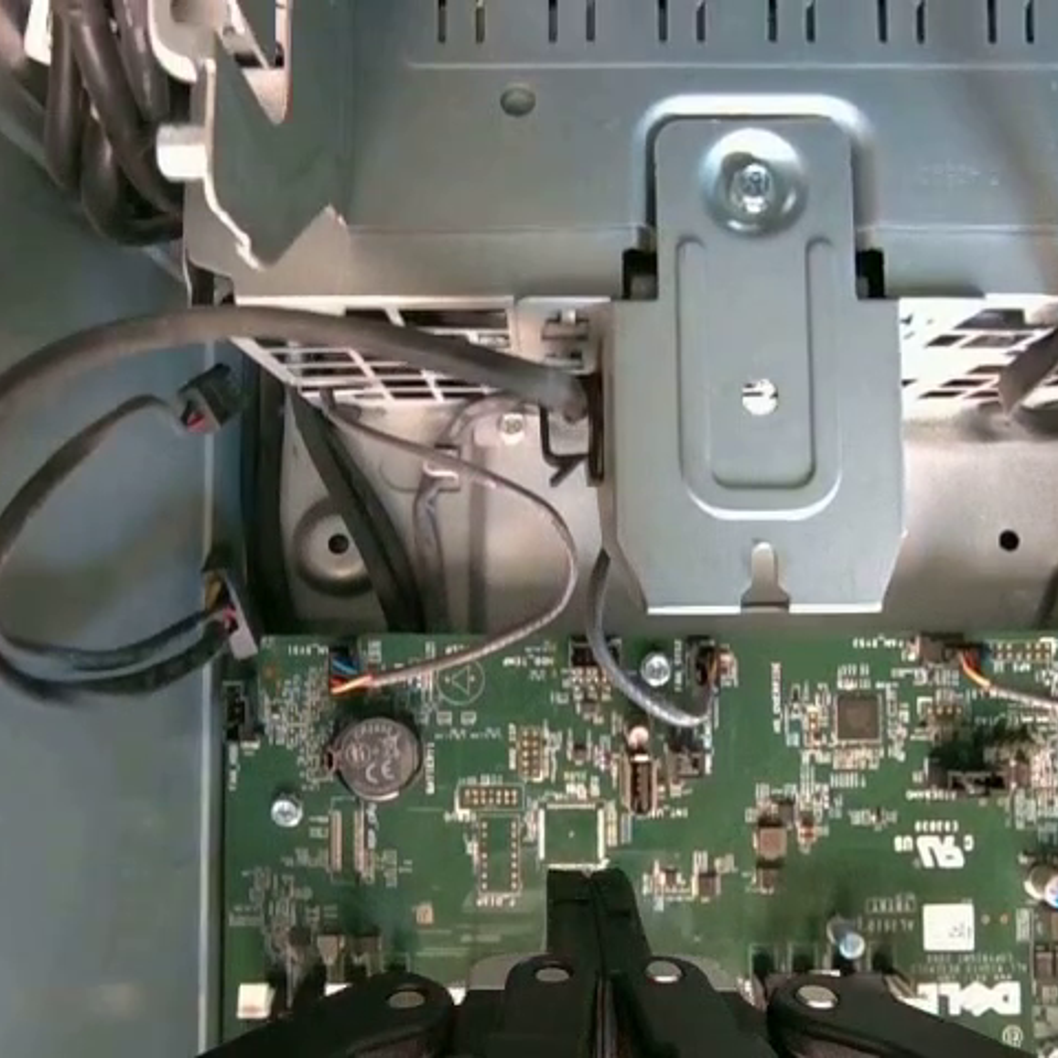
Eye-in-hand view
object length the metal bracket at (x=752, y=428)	8 cm
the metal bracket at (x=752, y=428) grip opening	5 cm
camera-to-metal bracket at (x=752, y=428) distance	14 cm
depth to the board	22 cm
